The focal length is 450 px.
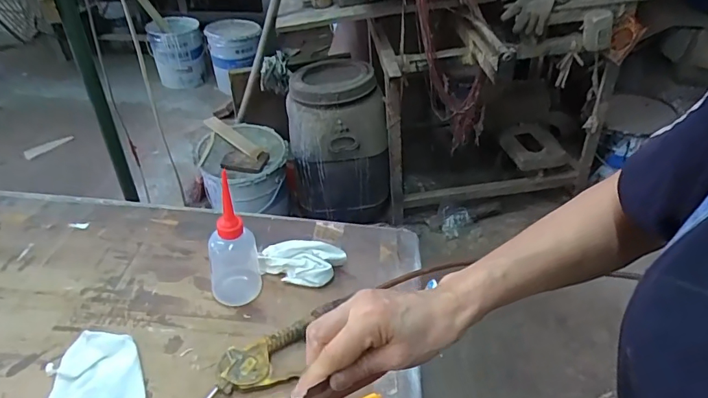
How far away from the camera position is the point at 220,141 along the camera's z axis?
1527 millimetres

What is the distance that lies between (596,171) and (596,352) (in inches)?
25.57

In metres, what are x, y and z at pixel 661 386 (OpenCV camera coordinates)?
(0.135, 0.082, 0.198)

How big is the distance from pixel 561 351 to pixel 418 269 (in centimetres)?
82.7

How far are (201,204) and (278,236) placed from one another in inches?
48.49

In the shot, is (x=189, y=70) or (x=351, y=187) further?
(x=189, y=70)

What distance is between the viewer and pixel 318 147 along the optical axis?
1.437 metres

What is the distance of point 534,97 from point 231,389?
5.134 feet

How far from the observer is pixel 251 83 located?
1570 millimetres

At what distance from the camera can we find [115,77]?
2334mm

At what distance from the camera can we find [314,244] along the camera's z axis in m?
0.610

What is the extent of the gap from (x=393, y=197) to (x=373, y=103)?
0.373 m

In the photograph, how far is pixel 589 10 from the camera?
117.3cm

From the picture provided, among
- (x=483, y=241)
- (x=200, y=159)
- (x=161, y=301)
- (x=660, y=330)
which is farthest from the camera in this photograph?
(x=483, y=241)

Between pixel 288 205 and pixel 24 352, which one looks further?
pixel 288 205

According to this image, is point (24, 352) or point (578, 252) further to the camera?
point (24, 352)

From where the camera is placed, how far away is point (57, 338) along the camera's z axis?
1.704 feet

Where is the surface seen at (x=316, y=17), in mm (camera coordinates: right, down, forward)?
(-107, -514, 1273)

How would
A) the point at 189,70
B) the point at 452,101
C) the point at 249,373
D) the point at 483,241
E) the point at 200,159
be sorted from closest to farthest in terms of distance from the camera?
the point at 249,373, the point at 200,159, the point at 483,241, the point at 452,101, the point at 189,70

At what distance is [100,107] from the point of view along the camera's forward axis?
1117 millimetres

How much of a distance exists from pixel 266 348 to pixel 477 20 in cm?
97.0

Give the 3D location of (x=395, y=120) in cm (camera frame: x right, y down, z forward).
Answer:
(12.8, -24.2, 138.4)

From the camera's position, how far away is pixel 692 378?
187 millimetres
